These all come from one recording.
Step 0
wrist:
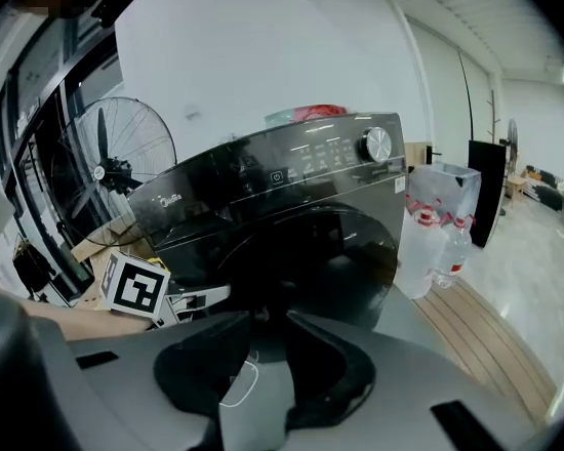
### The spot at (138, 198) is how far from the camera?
approximately 21.9 centimetres

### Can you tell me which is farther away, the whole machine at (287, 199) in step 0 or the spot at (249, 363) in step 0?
the spot at (249, 363) in step 0

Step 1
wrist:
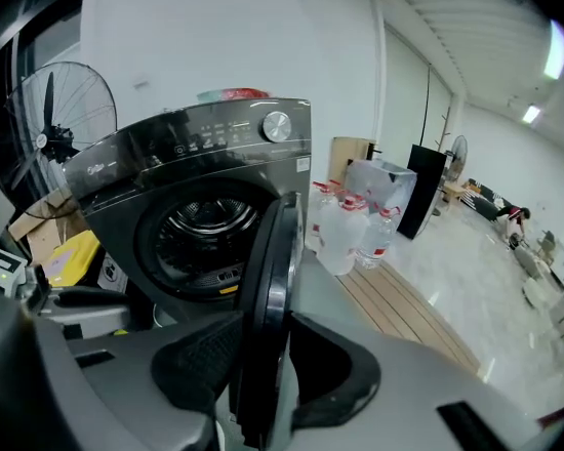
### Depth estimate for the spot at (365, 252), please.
approximately 110.3 centimetres

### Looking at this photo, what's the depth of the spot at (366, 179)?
approximately 126.3 centimetres

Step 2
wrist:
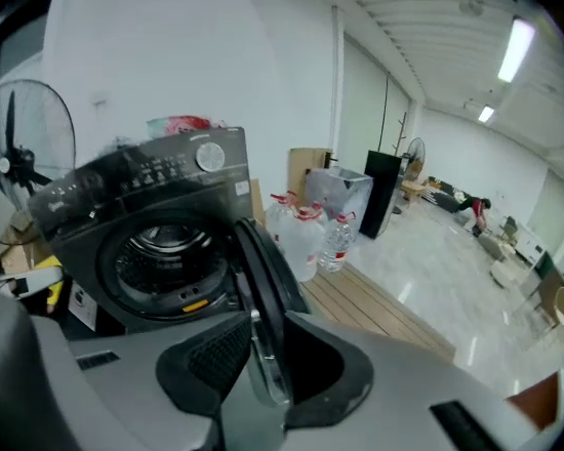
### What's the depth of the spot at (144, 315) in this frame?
approximately 37.2 centimetres

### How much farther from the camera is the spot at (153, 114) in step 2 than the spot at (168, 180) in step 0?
40.0 centimetres

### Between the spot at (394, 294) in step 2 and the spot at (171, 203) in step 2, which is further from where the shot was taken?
the spot at (394, 294) in step 2

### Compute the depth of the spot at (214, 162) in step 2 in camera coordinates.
approximately 32.0 centimetres

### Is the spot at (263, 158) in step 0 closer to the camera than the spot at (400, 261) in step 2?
yes

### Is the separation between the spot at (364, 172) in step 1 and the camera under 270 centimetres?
yes

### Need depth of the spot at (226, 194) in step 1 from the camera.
approximately 34.2 centimetres

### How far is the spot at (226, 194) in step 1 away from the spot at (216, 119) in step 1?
approximately 16.0 centimetres

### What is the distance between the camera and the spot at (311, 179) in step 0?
approximately 25.4 centimetres

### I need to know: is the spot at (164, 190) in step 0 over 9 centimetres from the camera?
yes

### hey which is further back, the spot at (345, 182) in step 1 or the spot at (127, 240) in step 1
the spot at (345, 182) in step 1

